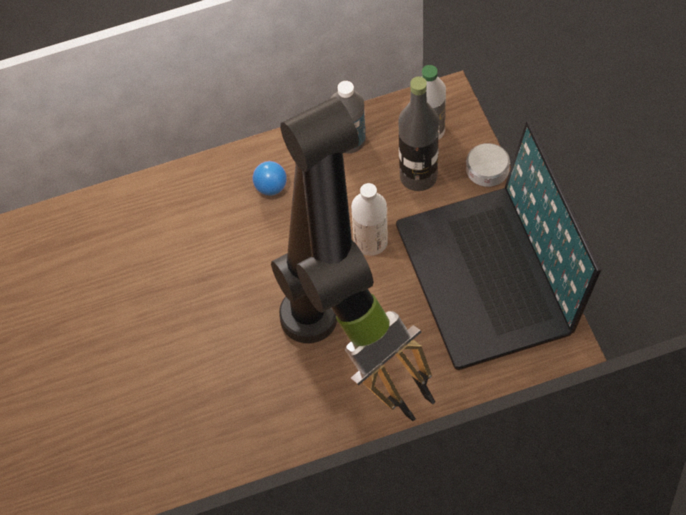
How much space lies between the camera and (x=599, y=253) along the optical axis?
4106 millimetres

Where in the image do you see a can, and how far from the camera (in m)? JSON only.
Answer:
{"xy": [487, 164], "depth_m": 3.440}

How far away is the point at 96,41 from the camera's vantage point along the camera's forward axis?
139.38 inches

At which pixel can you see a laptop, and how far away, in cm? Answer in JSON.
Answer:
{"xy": [504, 262], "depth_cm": 334.8}

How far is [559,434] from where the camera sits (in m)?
2.719

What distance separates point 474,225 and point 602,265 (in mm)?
782

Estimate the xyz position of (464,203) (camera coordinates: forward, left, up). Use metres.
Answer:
(3.423, -0.236, 0.105)

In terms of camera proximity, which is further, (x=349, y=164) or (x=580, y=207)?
(x=580, y=207)

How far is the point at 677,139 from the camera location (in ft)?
13.997

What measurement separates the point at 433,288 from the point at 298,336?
275mm

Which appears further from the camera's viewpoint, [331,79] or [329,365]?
[331,79]

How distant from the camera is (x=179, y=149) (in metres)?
3.938

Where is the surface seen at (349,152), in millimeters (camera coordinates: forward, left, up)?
(3506, -14, 209)

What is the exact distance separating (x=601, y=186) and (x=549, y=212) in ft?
3.249

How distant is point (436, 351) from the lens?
3269mm

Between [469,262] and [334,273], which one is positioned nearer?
[334,273]

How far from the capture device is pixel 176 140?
3905 millimetres

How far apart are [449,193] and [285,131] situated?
880mm

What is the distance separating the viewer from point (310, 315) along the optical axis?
3.242 metres
